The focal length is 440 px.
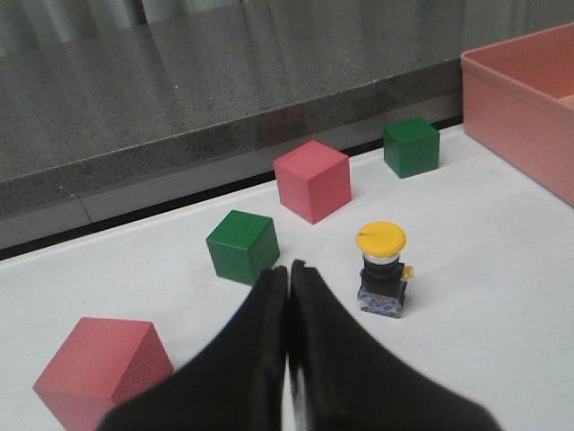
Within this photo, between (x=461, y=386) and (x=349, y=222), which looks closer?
(x=461, y=386)

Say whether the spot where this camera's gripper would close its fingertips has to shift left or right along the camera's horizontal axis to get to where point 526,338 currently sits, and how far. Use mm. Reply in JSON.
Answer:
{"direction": "right", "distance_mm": 180}

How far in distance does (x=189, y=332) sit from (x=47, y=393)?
0.12 metres

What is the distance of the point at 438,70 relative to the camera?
20.86 inches

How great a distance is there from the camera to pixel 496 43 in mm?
514

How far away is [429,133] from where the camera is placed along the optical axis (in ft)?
1.61

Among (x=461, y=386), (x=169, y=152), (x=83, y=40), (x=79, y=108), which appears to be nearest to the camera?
(x=461, y=386)

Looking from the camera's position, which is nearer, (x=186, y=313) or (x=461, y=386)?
(x=461, y=386)

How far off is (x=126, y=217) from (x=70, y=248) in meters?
0.07

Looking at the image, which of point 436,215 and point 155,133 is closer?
point 436,215

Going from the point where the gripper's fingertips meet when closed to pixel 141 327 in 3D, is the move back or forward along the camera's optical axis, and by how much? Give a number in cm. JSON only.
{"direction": "forward", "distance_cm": 20.7}

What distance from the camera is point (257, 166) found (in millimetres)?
540

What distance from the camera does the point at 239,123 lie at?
497 millimetres

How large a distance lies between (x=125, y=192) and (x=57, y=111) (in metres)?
0.19

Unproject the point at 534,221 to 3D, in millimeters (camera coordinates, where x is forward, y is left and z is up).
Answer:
(427, -237, -23)

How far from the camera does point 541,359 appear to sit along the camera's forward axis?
32.0 centimetres

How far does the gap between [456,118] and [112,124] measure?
1.419 feet

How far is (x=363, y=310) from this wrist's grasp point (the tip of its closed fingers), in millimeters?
278

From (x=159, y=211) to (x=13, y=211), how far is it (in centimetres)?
15.1

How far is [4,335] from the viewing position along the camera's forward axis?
0.42 m

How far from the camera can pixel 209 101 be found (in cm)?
54.4

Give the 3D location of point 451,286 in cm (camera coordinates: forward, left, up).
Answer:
(38.4, -14.2, -7.7)

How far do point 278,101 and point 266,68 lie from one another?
4.73 inches

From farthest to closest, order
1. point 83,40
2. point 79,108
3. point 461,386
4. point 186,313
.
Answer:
point 83,40 → point 79,108 → point 186,313 → point 461,386

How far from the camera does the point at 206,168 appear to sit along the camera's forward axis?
0.52 m

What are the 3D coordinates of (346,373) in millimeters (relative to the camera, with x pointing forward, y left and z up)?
(65, -9, -26)

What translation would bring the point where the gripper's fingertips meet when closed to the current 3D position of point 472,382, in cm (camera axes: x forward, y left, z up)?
(20.0, -13.1, -9.7)
